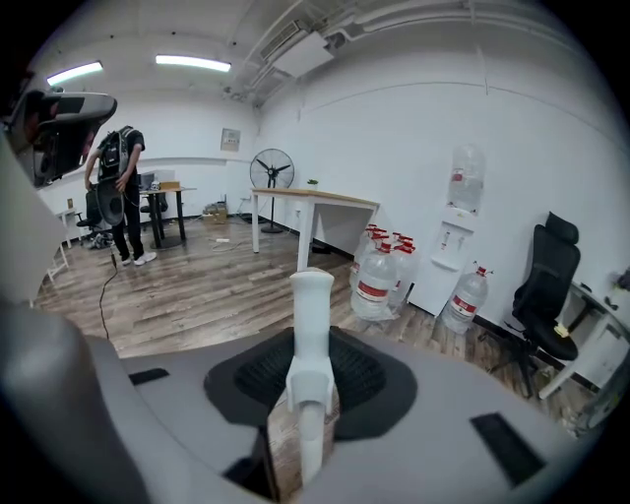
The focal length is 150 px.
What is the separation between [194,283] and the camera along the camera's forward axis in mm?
1015

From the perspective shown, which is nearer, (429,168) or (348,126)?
(429,168)

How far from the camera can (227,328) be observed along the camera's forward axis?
728 millimetres

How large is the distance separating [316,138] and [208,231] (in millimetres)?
2287

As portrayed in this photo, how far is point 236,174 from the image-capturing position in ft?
10.515

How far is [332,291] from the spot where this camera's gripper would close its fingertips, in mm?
1130

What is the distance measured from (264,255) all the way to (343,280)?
3.037ft

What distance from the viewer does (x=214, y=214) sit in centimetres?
300.3

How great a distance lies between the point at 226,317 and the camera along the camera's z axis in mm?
794

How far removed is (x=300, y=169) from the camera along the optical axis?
2188 millimetres

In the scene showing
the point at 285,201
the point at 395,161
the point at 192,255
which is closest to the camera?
the point at 395,161

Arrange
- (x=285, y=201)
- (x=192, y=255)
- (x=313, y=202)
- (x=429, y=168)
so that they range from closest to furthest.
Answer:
(x=313, y=202)
(x=429, y=168)
(x=192, y=255)
(x=285, y=201)

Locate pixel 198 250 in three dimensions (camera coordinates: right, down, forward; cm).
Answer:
(-139.4, -7.1, 153.9)

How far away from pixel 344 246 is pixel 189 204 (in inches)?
140.14

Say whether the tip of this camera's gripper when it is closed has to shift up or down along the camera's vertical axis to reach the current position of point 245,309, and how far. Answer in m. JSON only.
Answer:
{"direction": "down", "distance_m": 0.289}

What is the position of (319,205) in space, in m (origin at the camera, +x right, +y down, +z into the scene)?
(0.075, -0.729, 2.061)

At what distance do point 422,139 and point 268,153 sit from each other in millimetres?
2120

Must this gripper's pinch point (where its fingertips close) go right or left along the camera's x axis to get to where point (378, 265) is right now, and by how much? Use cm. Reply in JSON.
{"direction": "right", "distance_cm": 39.2}

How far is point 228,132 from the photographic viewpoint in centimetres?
260.3

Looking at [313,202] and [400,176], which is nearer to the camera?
[313,202]

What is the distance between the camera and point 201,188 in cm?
281.6

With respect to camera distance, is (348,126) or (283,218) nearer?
(348,126)

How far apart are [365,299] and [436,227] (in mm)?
749

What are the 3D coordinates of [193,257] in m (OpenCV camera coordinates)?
(-1.322, 0.011, 1.379)

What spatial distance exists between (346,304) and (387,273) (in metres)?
0.403

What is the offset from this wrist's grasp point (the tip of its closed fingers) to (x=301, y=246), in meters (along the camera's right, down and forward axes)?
(-0.075, -0.118, 0.873)

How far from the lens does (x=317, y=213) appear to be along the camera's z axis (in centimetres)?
212.0
